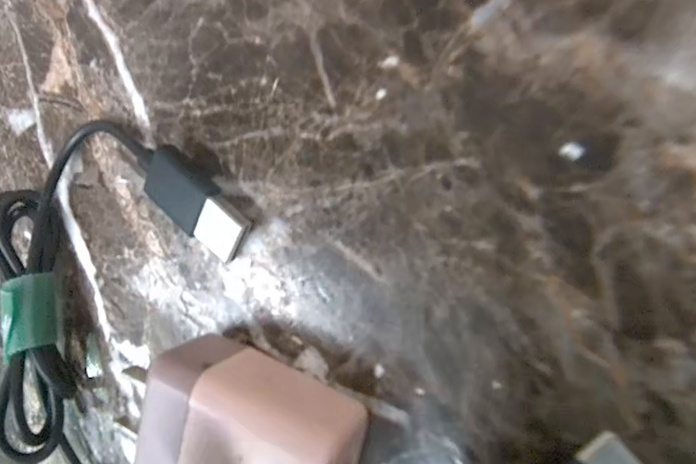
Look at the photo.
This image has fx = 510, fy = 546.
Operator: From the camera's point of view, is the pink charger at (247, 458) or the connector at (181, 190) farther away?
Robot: connector
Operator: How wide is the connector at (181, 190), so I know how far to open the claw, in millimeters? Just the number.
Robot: 15
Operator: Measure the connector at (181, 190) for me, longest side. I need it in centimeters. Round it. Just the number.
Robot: 3
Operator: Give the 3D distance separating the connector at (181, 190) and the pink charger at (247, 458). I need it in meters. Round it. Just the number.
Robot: 0.06
